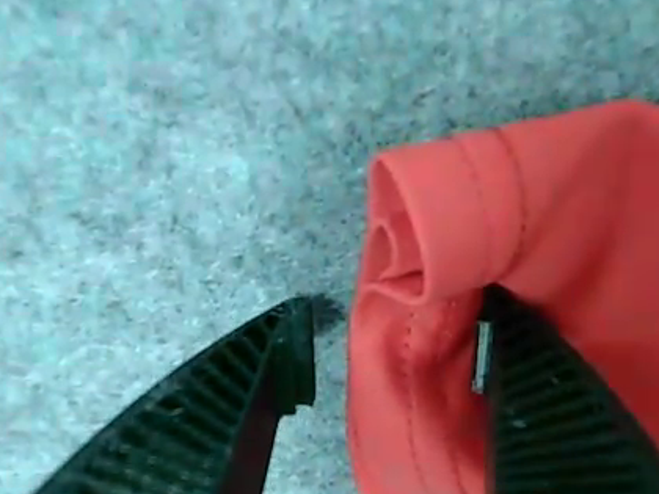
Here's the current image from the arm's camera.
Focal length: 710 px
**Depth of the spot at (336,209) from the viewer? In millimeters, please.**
114

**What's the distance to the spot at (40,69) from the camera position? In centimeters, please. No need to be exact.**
10

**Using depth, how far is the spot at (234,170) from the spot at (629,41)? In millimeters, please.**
61

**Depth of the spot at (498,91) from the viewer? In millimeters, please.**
103

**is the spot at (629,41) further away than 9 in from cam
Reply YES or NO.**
NO.

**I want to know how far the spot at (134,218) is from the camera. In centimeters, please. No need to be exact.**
12

